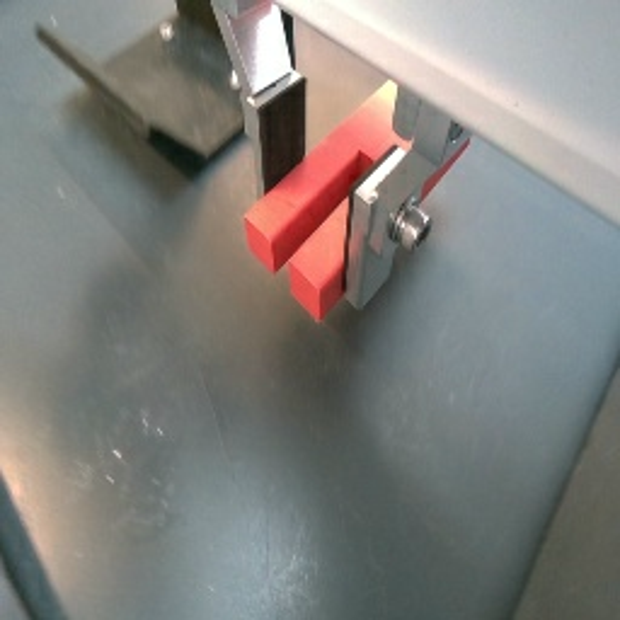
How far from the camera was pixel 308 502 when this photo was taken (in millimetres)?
139

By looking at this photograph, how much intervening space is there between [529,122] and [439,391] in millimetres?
106

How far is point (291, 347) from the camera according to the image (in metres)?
0.167

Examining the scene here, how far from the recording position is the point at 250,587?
0.127m

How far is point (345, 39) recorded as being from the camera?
0.084 metres

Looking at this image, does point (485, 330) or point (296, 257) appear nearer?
point (296, 257)

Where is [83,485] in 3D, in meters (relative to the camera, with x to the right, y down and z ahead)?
(-0.085, 0.051, 0.145)

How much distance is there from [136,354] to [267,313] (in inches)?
2.37

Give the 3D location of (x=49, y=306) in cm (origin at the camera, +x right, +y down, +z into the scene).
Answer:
(-12.4, -0.1, 18.3)

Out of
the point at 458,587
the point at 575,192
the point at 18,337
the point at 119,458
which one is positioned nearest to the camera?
the point at 575,192

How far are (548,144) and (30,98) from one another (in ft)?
1.054

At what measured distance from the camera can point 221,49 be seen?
264mm

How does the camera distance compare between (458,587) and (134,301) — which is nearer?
(458,587)

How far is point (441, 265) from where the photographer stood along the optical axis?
0.183 meters

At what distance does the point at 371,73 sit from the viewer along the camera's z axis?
0.842ft

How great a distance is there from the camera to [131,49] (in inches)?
10.66

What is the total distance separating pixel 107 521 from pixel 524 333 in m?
0.179

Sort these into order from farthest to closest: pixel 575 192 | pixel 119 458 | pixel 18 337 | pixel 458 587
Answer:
pixel 18 337
pixel 119 458
pixel 458 587
pixel 575 192

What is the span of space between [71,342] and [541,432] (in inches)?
8.00

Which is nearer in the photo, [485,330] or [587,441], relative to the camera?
[587,441]

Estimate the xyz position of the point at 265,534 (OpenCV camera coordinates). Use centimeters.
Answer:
(-1.3, 6.0, 13.5)

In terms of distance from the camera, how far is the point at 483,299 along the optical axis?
17.3cm

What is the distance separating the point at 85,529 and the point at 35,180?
6.62 inches
